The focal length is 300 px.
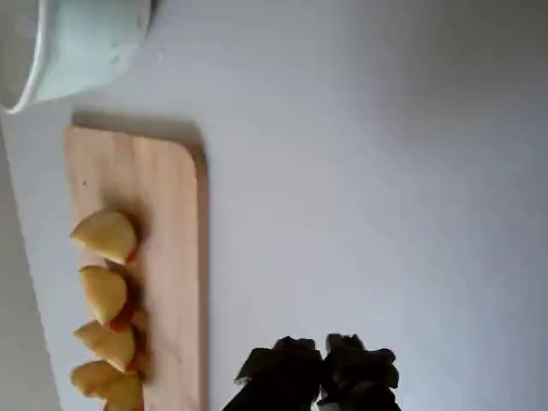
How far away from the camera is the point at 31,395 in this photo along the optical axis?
0.410m

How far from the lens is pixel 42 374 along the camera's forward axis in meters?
0.408

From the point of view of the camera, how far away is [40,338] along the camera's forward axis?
390mm

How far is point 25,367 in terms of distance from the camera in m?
0.399
